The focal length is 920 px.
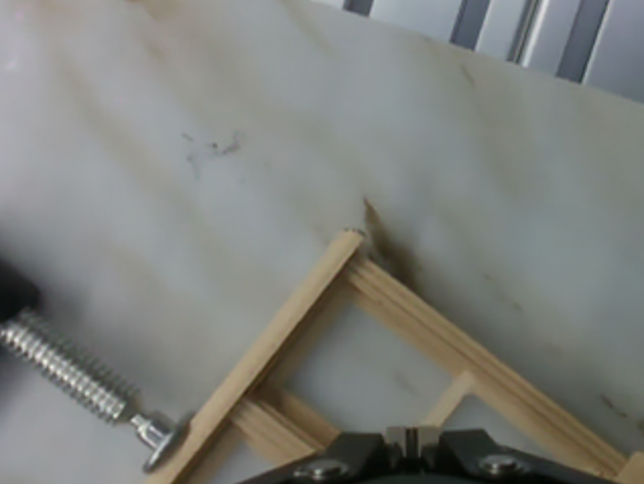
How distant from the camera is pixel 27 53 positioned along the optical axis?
0.340 meters

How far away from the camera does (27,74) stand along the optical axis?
1.118 feet

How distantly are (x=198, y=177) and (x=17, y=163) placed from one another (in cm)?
6.5

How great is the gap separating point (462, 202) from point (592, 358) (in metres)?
0.072

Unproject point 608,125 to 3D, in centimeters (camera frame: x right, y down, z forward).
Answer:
(10.1, -4.1, 31.3)

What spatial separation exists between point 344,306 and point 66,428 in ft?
0.365

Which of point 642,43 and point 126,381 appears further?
point 126,381

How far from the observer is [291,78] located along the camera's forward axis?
12.90 inches

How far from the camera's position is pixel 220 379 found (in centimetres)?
34.1

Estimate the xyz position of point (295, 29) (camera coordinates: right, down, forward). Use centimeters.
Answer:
(-0.9, -7.6, 32.6)

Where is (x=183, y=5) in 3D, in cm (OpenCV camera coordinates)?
(-4.9, -8.4, 33.1)

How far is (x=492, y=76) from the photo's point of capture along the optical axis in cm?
31.7

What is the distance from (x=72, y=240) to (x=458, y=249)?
13.9 centimetres

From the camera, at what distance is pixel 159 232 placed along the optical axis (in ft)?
1.113

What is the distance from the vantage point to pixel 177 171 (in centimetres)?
33.6

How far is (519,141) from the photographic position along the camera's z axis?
1.044 feet

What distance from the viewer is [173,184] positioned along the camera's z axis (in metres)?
0.337

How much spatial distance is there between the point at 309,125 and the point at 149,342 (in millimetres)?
97

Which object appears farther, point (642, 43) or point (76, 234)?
point (76, 234)

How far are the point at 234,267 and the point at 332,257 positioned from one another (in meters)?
0.044
